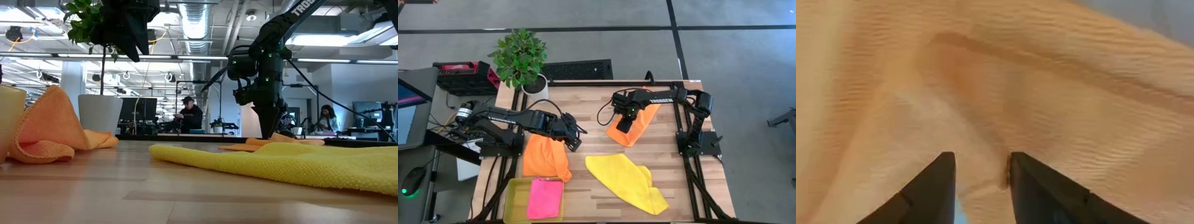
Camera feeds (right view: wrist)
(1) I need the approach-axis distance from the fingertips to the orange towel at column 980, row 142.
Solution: 0.017 meters
